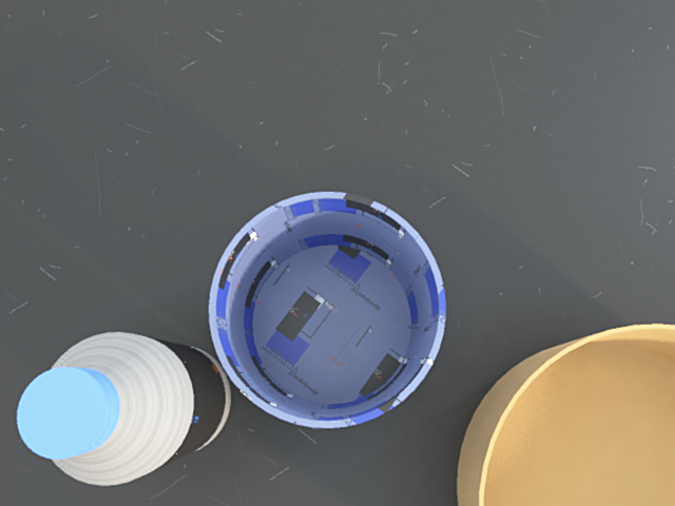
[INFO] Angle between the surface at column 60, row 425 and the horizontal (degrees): 0 deg
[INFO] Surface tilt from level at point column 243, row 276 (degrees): 87 deg
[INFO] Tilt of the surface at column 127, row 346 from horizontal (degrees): 58 deg
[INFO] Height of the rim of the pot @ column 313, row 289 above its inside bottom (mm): 81 mm
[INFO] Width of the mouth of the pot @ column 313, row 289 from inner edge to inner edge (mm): 99 mm
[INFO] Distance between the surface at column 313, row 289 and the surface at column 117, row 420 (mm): 154 mm
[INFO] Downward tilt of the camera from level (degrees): 78 deg
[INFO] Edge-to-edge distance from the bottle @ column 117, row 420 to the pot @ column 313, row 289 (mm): 15 mm
